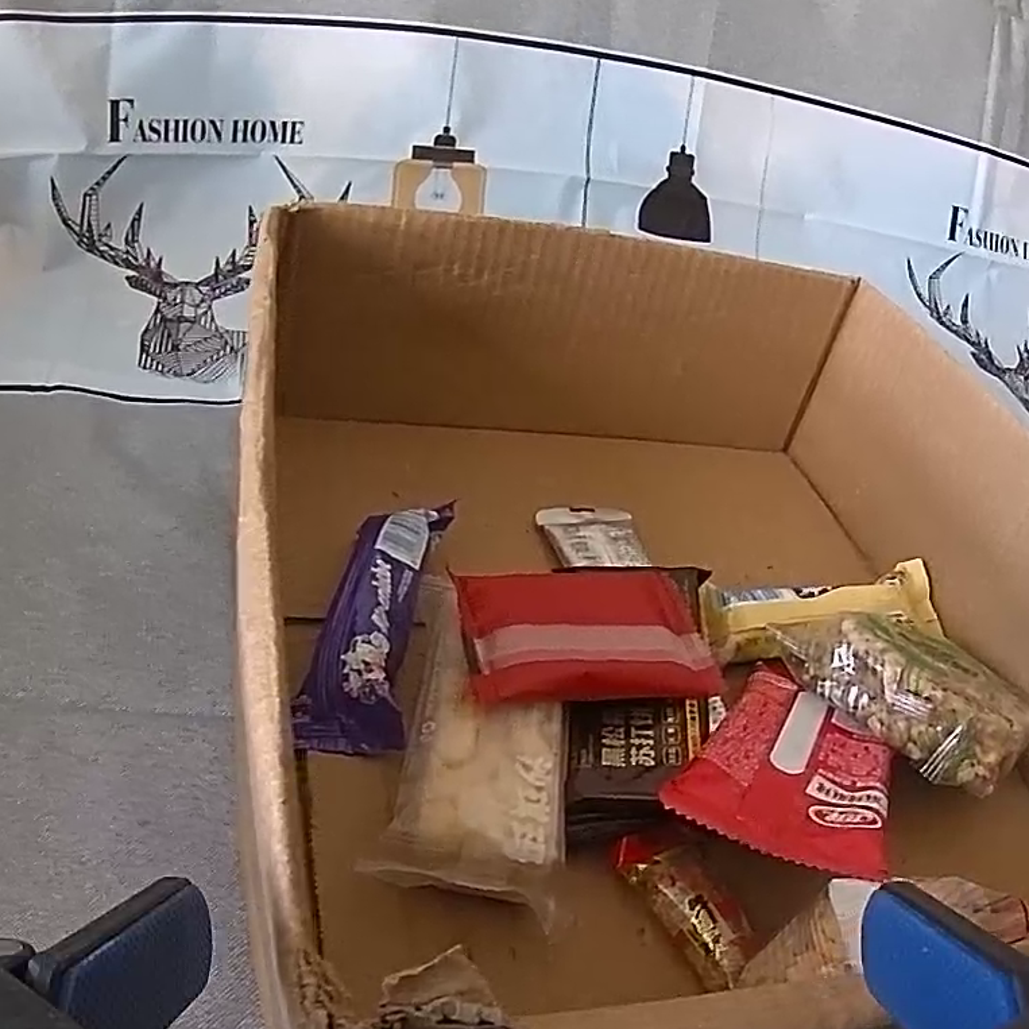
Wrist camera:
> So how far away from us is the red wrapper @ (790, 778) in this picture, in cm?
29 centimeters
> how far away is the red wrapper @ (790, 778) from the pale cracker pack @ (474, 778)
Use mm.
93 millimeters
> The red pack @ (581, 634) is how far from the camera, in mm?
312 millimeters
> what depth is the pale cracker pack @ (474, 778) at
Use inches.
11 inches
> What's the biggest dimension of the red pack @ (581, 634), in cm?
8 centimeters
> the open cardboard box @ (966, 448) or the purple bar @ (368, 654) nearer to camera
the purple bar
